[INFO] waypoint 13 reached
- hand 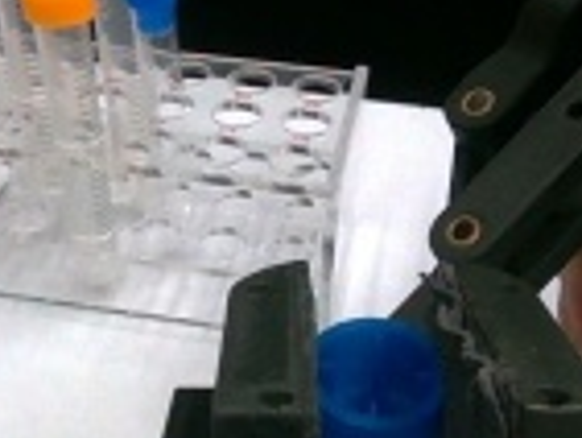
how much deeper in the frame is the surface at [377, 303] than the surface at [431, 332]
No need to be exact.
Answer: 25 centimeters
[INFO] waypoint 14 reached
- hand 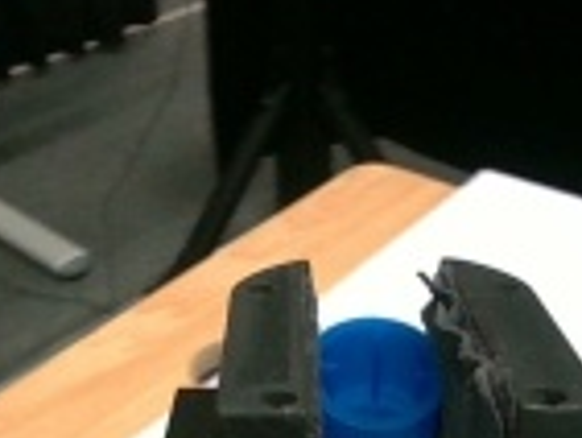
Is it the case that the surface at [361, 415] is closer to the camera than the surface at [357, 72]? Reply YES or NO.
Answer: YES
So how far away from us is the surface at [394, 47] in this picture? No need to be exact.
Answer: 144 centimeters
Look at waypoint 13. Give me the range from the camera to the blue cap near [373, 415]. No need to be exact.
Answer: 10 centimeters
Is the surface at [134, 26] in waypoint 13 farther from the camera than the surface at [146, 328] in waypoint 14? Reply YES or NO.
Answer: NO
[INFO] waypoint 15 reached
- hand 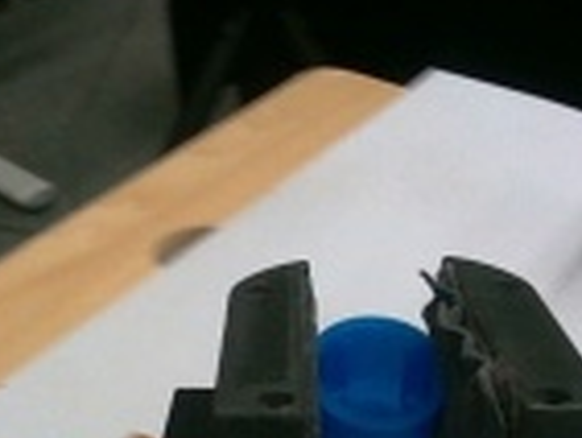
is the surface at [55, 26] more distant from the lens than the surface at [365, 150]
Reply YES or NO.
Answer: YES
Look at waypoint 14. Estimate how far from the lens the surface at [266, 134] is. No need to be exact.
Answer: 158 centimeters
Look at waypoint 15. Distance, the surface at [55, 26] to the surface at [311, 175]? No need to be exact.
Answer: 195 centimeters
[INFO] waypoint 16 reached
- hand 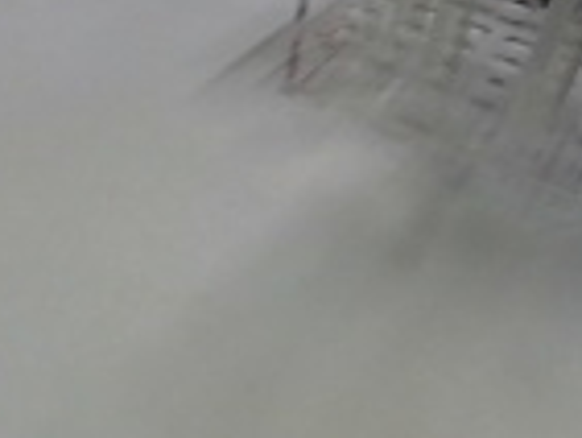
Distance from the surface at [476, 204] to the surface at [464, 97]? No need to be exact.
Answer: 5 centimeters
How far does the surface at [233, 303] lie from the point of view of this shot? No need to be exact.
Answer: 31 centimeters
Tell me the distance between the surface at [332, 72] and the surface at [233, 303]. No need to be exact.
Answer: 15 centimeters
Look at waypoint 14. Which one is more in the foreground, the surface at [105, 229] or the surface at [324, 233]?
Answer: The surface at [324, 233]
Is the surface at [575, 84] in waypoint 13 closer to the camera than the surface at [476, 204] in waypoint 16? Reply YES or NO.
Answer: YES
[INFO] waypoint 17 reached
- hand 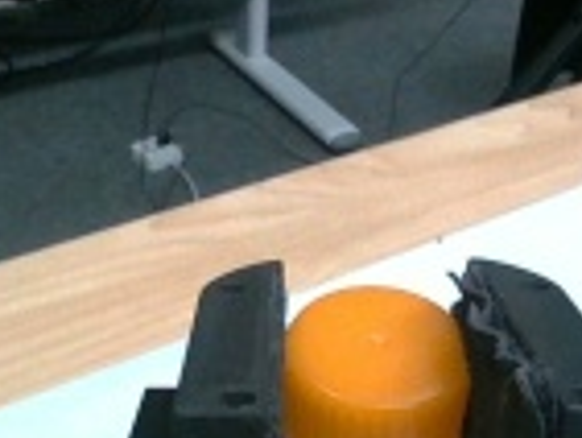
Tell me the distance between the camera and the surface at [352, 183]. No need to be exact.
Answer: 43 centimeters
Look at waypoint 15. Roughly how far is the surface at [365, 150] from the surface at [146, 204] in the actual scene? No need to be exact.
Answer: 14 centimeters
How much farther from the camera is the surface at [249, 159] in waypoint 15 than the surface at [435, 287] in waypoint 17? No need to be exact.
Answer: 26 centimeters
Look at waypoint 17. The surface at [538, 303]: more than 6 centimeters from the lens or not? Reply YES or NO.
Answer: YES
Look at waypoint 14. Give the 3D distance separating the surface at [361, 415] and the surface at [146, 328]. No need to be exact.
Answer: 43 centimeters
